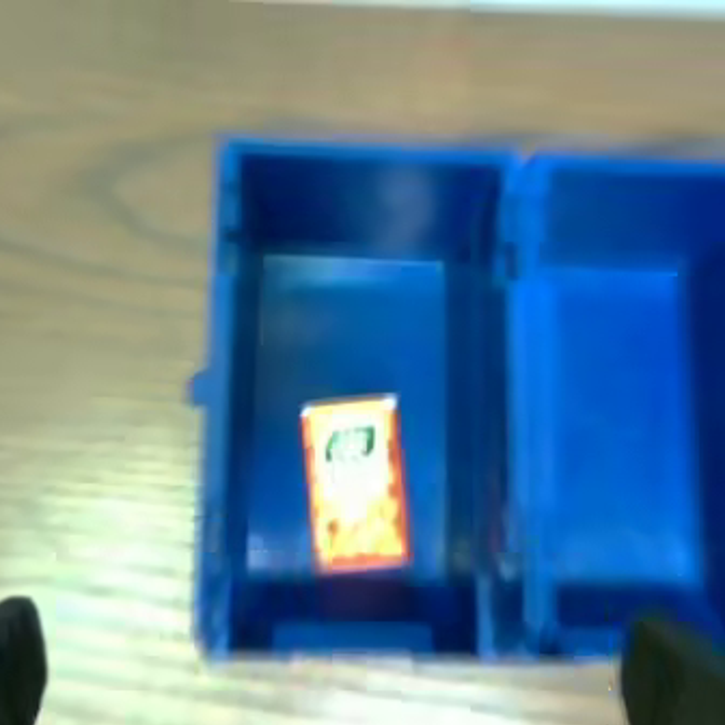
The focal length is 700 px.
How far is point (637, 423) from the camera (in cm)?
29.3
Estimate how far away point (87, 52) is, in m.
0.32
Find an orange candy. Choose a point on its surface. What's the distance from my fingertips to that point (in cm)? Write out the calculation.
Where the fingertips would meet: at (319, 649), depth ≈ 9.6 cm
Orange candy: at (354, 484), depth ≈ 26.3 cm
Forward = object depth - fingertip depth = 26.3 - 9.6 = 16.7 cm
Right of the fingertips ≈ 1.4 cm
Down from the fingertips ≈ 0.0 cm
Total distance = √(forward² + right² + down²) = √(16.7² + 1.4² + 0.0²) = 16.8 cm
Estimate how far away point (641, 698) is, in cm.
8.5
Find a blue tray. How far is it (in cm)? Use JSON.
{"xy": [510, 216], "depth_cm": 22.5}
